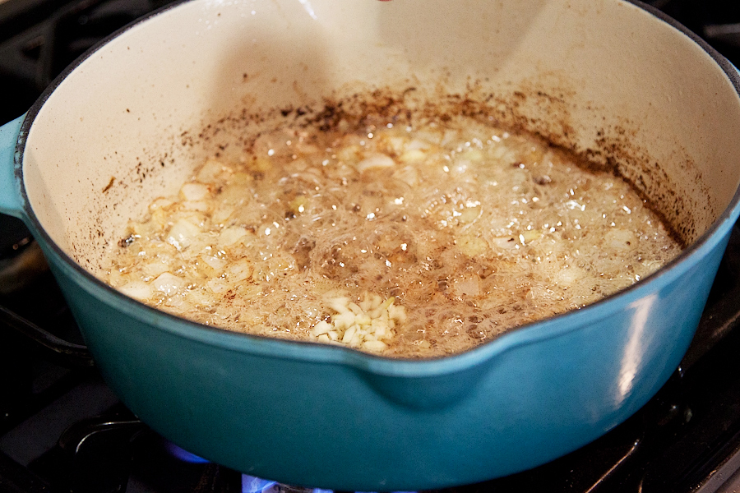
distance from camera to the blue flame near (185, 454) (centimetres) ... 38.9
